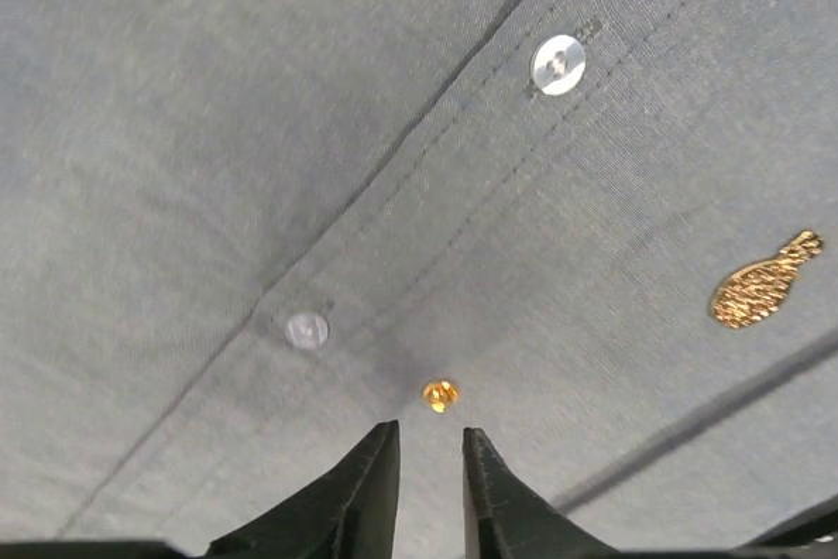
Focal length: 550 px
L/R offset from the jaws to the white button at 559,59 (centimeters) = right by 3
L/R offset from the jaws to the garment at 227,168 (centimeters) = left by 4
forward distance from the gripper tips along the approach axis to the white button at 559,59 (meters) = 0.04
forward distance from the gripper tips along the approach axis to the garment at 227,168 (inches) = 1
